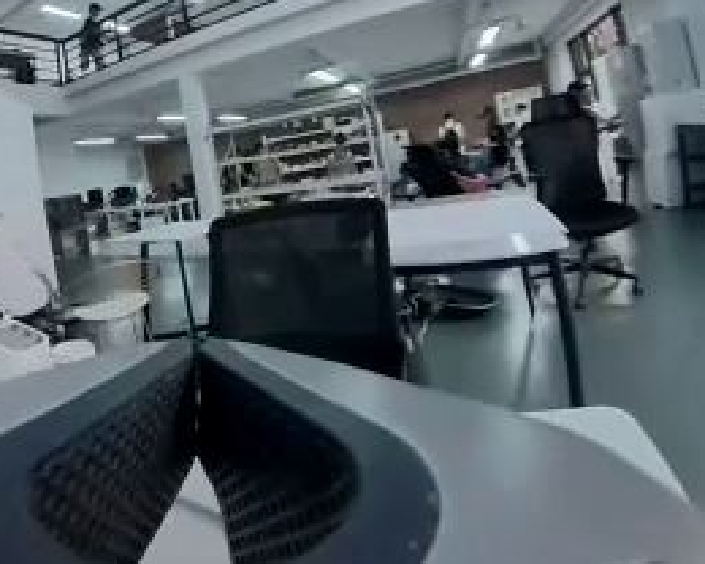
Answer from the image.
is the camera less than 10 metres away from the spot at pixel 172,82
Yes or no? Answer: Yes
Estimate the distance between the camera and the spot at pixel 432,231. Report lengths in m. A rough figure will do. Number only. Answer: 1.6
the spot at pixel 454,367 vs the spot at pixel 478,88, which is further away Answer: spot at pixel 478,88
